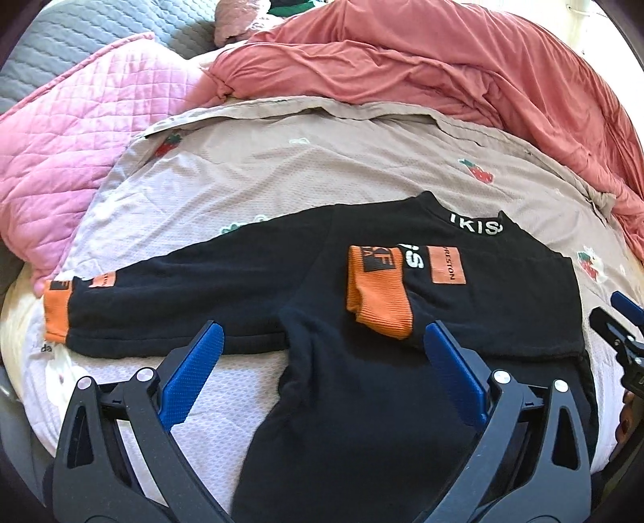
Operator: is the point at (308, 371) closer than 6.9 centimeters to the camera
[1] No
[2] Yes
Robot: [1]
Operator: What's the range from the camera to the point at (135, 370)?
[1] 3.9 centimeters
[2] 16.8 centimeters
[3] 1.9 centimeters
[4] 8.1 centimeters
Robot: [2]
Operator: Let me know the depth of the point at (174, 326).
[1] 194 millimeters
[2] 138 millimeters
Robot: [1]
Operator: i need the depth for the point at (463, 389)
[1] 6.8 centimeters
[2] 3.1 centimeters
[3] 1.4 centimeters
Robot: [1]
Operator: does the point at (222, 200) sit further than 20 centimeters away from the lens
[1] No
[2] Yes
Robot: [2]
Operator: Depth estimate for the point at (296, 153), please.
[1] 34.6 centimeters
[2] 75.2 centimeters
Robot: [1]
